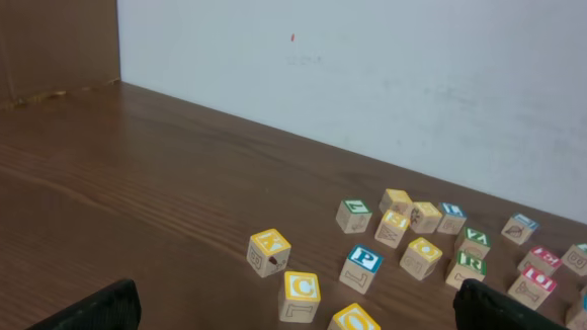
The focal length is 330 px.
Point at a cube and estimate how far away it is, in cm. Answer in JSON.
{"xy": [268, 246], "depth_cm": 31.3}
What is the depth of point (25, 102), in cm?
52.2
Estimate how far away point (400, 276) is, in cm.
36.0
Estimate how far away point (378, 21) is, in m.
0.521
